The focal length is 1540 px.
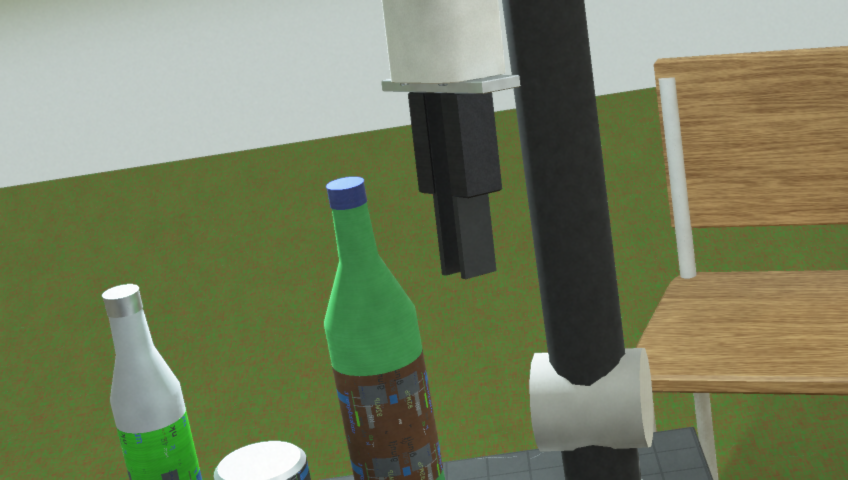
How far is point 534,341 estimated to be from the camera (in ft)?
12.088

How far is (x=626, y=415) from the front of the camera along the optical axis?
1.140 m

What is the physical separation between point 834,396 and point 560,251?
2.214m

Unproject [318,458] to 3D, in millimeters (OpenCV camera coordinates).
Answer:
(-225, 466, 3290)

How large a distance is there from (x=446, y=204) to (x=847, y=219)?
1.894 m

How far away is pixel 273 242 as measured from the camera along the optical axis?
15.369ft

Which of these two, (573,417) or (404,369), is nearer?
(573,417)

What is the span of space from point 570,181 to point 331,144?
4.551 metres

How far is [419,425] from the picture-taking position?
126.4 centimetres

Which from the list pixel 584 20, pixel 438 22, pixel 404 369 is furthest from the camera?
pixel 404 369

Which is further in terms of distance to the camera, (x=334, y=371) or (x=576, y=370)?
(x=334, y=371)

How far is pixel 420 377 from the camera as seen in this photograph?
1260 mm

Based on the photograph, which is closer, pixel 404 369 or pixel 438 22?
pixel 438 22

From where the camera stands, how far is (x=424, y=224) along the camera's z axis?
15.151 feet

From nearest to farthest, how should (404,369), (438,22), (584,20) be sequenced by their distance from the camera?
1. (438,22)
2. (584,20)
3. (404,369)

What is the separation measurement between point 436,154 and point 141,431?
1.901 ft

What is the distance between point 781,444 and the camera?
3030 mm

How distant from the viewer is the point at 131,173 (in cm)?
568.8

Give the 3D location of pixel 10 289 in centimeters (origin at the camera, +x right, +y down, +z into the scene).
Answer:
(-125.1, 15.0, 466.3)

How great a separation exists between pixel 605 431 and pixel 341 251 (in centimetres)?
25.5

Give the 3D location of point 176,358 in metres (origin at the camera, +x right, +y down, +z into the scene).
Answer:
(-0.633, 0.303, 3.941)

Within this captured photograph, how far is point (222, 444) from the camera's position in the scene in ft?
11.248

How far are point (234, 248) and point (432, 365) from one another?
123.1 centimetres
